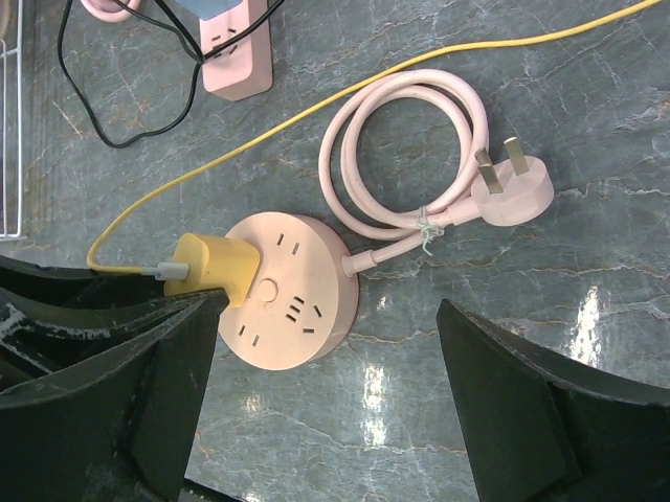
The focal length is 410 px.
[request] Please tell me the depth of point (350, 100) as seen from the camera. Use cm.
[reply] 25.6 centimeters
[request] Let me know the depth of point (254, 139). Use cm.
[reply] 29.8 centimeters
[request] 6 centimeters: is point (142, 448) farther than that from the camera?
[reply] yes
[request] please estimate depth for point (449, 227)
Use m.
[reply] 0.236 meters
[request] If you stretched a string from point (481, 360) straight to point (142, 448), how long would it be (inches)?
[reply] 3.3 inches
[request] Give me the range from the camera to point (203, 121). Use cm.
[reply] 32.4 centimeters
